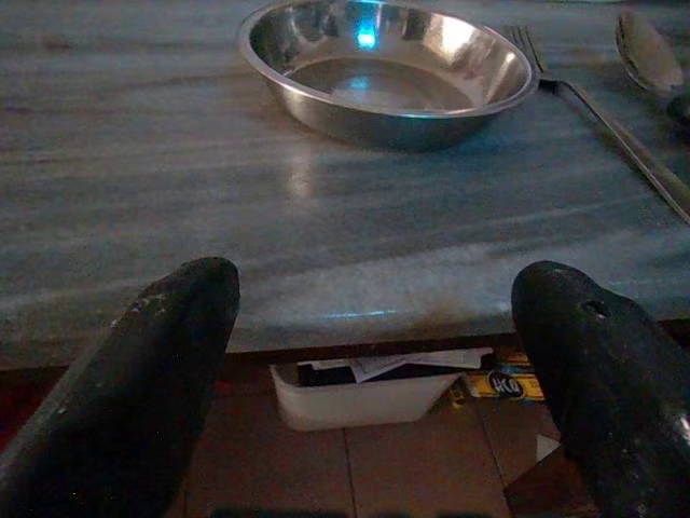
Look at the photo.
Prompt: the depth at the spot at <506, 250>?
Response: 0.159 meters

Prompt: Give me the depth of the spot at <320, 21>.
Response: 0.235 meters

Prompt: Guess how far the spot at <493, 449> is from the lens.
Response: 0.802 meters

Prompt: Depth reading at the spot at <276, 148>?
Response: 0.185 meters

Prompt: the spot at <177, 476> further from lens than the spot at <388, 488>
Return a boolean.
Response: False

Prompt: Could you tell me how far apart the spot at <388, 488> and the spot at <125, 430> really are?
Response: 0.778 meters

